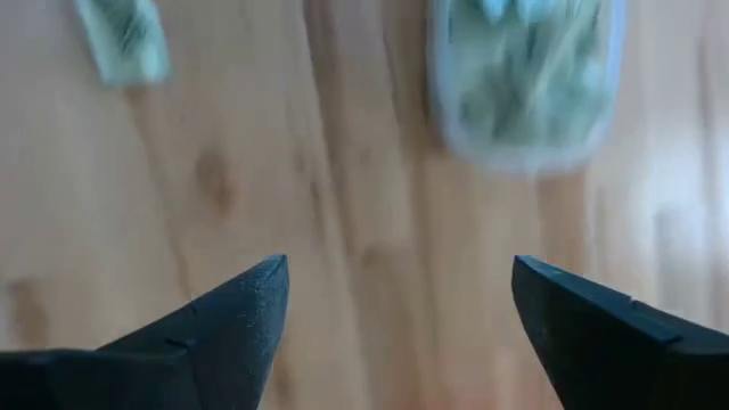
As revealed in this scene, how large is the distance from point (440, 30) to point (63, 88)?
206 millimetres

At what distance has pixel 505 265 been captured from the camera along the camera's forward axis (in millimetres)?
250

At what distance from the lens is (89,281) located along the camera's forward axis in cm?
19.7

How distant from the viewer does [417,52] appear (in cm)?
22.2

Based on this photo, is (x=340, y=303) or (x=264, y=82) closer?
(x=264, y=82)

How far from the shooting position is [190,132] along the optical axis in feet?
0.658

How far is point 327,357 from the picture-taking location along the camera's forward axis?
0.230 meters

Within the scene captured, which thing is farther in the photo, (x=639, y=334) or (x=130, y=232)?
(x=130, y=232)

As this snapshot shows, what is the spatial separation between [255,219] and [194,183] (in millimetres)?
38

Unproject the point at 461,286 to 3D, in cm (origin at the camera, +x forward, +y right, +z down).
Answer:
(24.5, 6.2, 5.3)

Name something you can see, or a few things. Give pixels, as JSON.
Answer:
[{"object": "bin", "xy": [526, 80]}]

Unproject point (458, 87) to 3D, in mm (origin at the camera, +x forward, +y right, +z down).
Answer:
(214, 53, -69)

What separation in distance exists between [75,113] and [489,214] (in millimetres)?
243

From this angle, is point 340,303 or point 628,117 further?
point 628,117

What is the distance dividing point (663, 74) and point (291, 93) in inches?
10.32

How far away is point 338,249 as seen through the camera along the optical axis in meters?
0.225

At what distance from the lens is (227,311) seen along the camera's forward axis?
7.2 centimetres

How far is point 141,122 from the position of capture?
0.195 m
